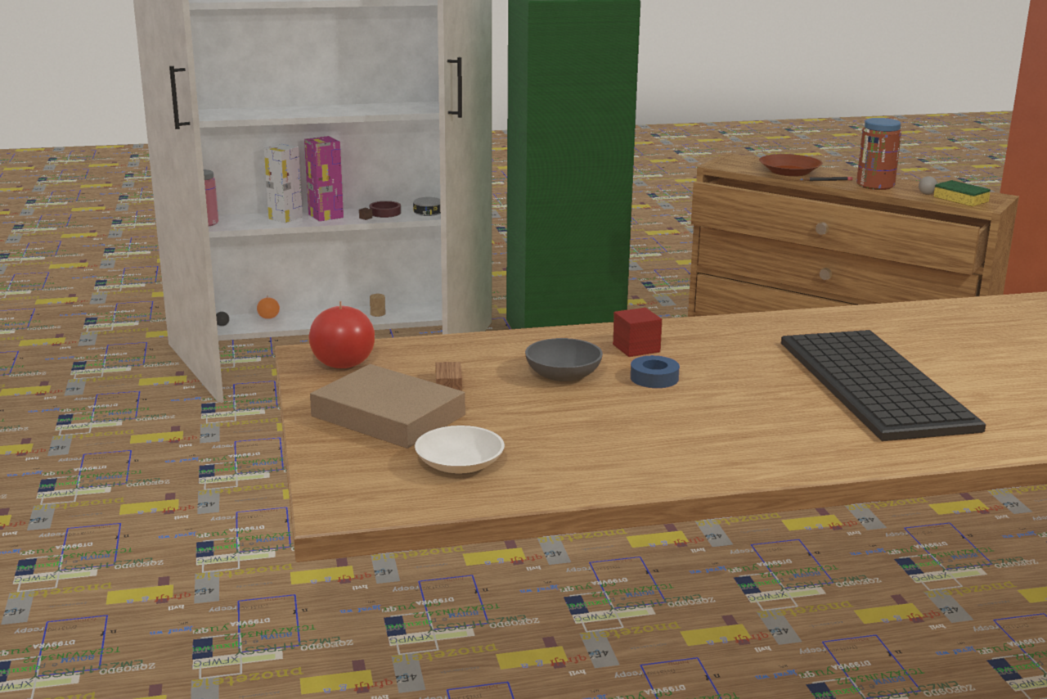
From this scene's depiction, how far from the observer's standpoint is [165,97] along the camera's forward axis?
3.107 m

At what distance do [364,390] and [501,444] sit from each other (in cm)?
20.2

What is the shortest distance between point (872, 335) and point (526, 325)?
185.6 cm

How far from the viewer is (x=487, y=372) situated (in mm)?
1629

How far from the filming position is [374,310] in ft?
12.241

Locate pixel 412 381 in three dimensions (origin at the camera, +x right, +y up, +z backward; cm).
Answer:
(-13.3, -3.9, -152.2)

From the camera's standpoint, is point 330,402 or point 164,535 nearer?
point 330,402

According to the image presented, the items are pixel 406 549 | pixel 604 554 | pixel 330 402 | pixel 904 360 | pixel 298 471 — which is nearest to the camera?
pixel 406 549

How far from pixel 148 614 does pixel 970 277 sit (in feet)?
5.911

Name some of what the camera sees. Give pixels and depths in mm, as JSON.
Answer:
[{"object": "bowl", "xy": [563, 358], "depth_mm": 1651}, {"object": "keyboard", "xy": [882, 386], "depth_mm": 1557}]

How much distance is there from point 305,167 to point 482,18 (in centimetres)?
69.0

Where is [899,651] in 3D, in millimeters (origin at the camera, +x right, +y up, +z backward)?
(670, -539, -2265)

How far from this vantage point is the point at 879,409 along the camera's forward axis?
1.495 metres

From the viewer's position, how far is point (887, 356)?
1648 millimetres

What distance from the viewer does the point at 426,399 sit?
1476 mm

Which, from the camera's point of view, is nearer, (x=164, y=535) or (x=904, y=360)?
(x=904, y=360)

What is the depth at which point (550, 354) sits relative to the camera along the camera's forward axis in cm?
165.1

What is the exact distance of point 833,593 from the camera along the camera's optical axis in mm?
2438
